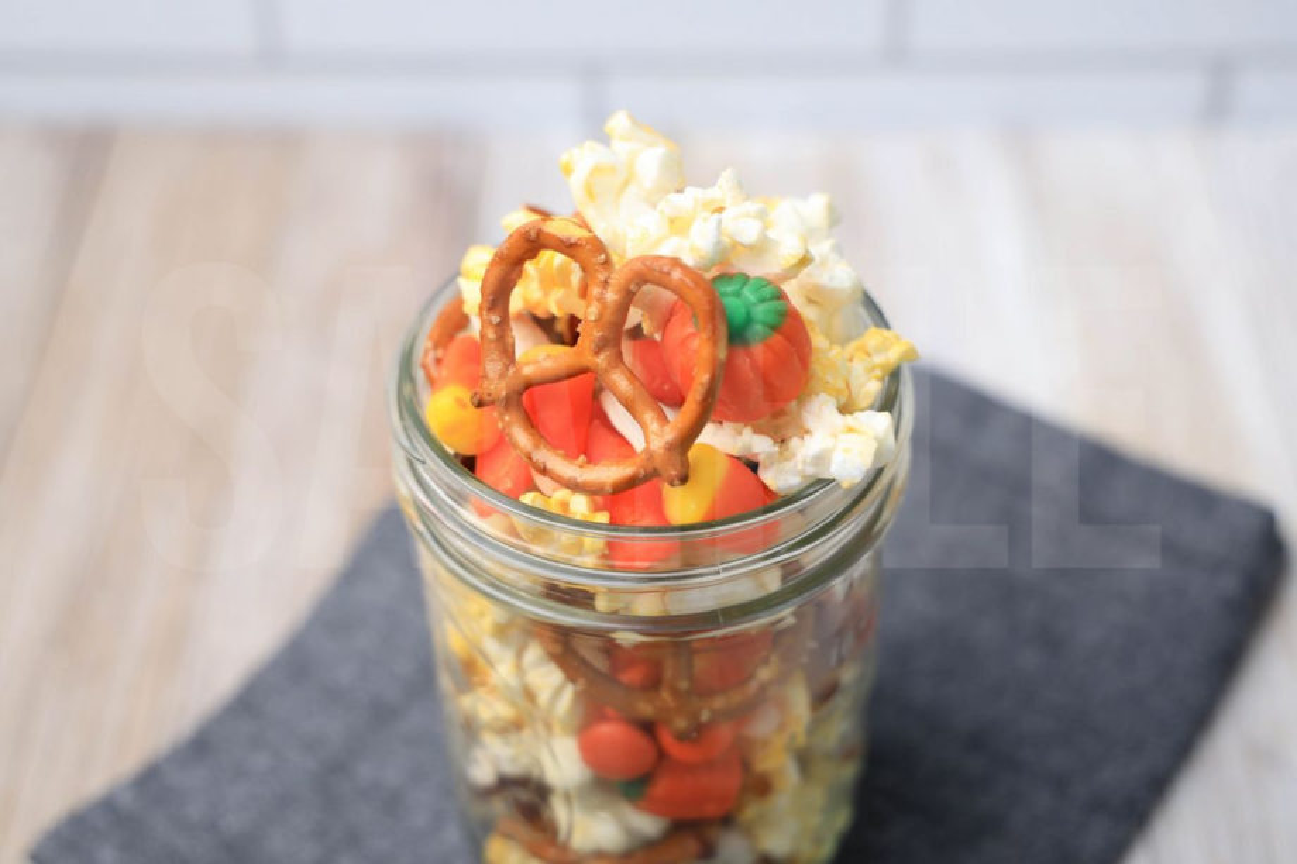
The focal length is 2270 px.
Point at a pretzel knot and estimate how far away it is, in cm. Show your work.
Pixel: (598, 355)
Edge pixels: (519, 226), (677, 485)
Span in pixels = sqrt((677 - 519)**2 + (485 - 226)**2) = 303 px
Actual span ~ 4.3 cm
Depth = focal length * actual span / span in pixels = 2270 * 4.3 / 303 = 32.2 cm
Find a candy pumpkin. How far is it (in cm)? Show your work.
Pixel: (750, 348)
Edge pixels: (683, 303), (793, 399)
Span in pixels = sqrt((793 - 683)**2 + (399 - 303)**2) = 146 px
Actual span ~ 2.1 cm
Depth = focal length * actual span / span in pixels = 2270 * 2.1 / 146 = 32.7 cm
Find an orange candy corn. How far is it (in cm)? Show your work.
Pixel: (458, 400)
Edge pixels: (453, 338), (467, 454)
Span in pixels = sqrt((467 - 453)**2 + (454 - 338)**2) = 117 px
Actual span ~ 1.8 cm
Depth = focal length * actual span / span in pixels = 2270 * 1.8 / 117 = 34.9 cm
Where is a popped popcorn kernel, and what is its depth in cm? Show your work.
Pixel: (563, 537)
Edge pixels: (519, 499), (606, 544)
Span in pixels = sqrt((606 - 519)**2 + (544 - 499)**2) = 98 px
Actual span ~ 1.4 cm
Depth = focal length * actual span / span in pixels = 2270 * 1.4 / 98 = 32.4 cm
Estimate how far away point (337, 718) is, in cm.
43.3
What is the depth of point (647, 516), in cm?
33.3
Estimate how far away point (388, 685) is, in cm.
44.1
